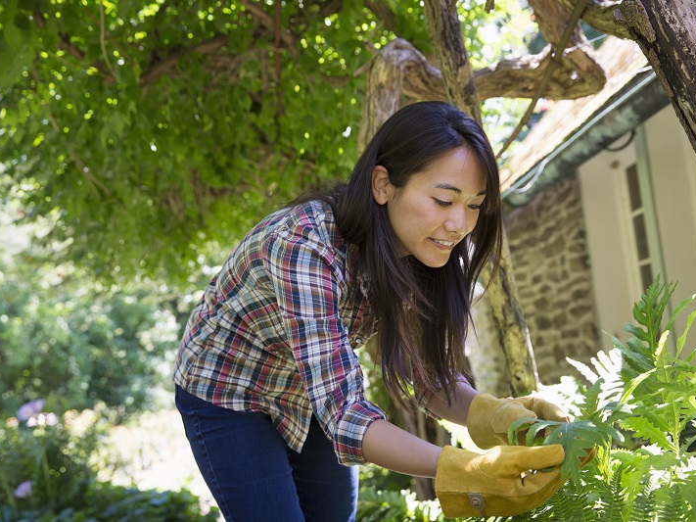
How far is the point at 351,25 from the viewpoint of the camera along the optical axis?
4.43m

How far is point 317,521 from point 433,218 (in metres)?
0.89

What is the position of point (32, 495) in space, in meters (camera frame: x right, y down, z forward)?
(-2.20, 1.64, 6.19)

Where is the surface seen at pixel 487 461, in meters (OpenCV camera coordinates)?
(0.23, 0.33, 1.45)

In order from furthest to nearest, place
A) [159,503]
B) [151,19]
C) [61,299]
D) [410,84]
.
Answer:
[61,299] → [159,503] → [151,19] → [410,84]

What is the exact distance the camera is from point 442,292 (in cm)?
213

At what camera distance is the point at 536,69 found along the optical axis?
373cm

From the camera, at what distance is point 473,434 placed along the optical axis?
1938 millimetres

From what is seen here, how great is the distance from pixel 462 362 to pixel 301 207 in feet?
1.83

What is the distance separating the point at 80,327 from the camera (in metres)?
17.2

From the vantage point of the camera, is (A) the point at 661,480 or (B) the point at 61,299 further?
(B) the point at 61,299

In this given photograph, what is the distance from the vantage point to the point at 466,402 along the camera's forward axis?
2070mm

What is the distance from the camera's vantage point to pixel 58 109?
5.05 meters

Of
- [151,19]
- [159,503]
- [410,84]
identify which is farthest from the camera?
[159,503]

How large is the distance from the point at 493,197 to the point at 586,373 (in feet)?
1.43

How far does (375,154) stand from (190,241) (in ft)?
16.5

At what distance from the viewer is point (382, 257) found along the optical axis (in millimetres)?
1872

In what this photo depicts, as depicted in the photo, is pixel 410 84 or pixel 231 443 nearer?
pixel 231 443

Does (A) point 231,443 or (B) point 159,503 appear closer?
(A) point 231,443

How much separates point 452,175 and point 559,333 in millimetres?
5669

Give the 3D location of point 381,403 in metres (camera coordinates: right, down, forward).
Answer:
(0.25, 1.08, 6.68)

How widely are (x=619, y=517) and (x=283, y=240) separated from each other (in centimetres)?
82

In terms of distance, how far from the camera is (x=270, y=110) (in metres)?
5.43
